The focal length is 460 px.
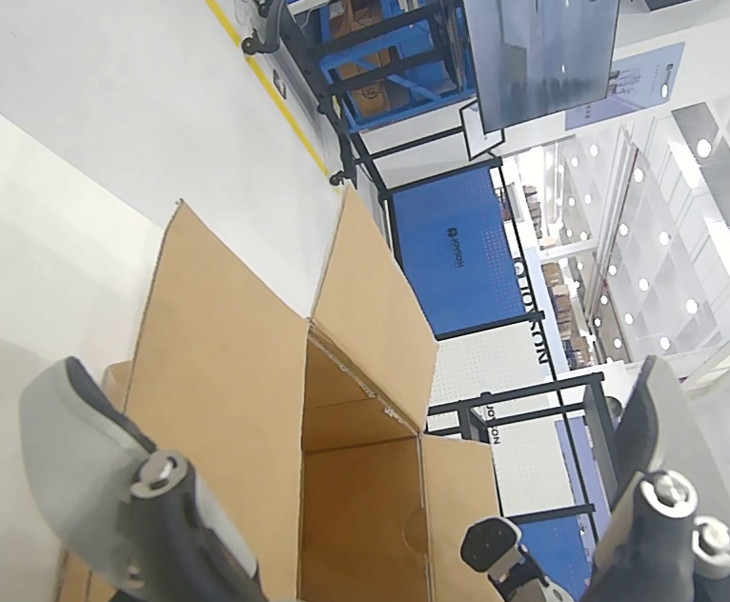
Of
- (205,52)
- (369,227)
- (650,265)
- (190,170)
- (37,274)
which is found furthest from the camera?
(650,265)

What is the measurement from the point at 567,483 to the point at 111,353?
306.6 cm

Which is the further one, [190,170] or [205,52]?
[205,52]

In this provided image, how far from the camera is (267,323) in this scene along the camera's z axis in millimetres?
249

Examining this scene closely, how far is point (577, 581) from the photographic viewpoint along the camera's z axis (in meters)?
2.493

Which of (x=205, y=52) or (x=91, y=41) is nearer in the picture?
(x=91, y=41)

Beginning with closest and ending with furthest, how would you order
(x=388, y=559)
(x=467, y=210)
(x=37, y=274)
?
(x=37, y=274) → (x=388, y=559) → (x=467, y=210)

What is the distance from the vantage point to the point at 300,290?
2.219 meters

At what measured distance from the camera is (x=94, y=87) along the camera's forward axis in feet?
4.371

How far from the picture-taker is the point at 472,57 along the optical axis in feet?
8.361

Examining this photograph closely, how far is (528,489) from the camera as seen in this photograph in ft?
9.307

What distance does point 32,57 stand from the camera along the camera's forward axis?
1.168m

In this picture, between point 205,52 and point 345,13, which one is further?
point 345,13

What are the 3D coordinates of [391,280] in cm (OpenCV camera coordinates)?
(2.5, -1.9, 42.9)

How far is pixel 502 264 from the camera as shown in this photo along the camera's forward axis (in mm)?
3437

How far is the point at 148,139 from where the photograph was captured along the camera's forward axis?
1.484m

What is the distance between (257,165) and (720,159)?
479.2cm

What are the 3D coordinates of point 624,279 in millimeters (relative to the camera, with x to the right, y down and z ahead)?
(3221, -287, 5359)

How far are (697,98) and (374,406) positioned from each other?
14.275 ft

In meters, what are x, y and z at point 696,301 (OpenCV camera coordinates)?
(3.841, -0.023, 4.850)

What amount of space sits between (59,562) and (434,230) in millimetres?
3655

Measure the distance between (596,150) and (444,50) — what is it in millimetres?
3045

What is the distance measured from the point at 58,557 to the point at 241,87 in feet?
7.344
